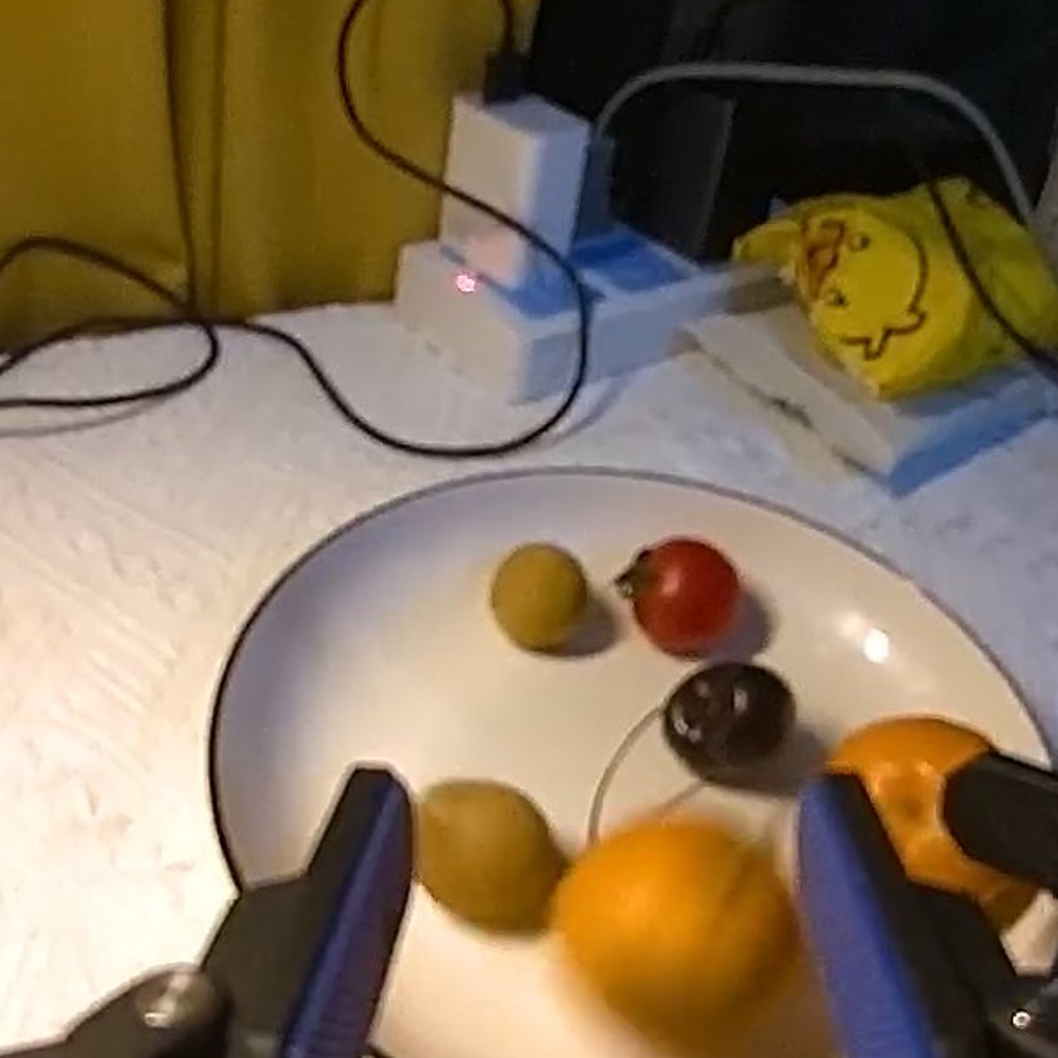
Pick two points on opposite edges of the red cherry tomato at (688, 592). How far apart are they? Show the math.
Physical size ≈ 2.6 cm
Opposite edges: (639, 621), (732, 567)
Apparent size = √((732 - 639)² + (621 - 567)²) = 108 px
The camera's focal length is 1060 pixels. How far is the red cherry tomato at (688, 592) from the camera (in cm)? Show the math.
Depth = focal length × physical size / apparent size = 1060 × 2.6 / 108 = 25.5 cm
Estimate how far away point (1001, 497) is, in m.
0.354
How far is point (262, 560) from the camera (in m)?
0.266
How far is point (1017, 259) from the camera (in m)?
0.374
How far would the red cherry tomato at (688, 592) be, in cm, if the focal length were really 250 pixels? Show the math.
Depth = focal length × physical size / apparent size = 250 × 2.6 / 108 = 6.0 cm
